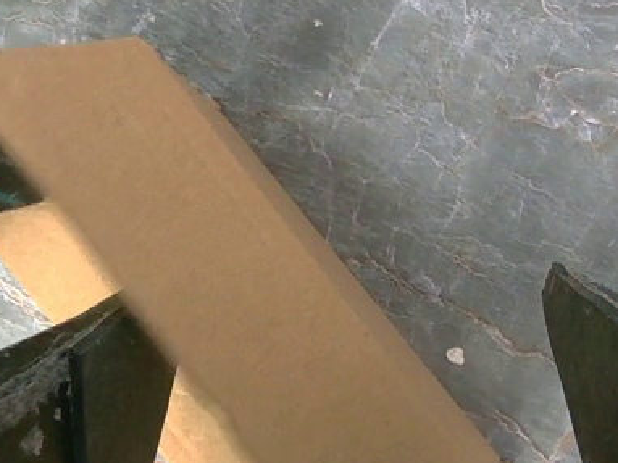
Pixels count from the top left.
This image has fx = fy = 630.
Depth to the brown paper box at (313,433), please.
a) 5.9cm
b) 2.9cm
c) 12.3cm
d) 1.4cm
=> c)
How far should you strafe to line up with the brown paper box at (313,433)?
=> 1.0cm to the left
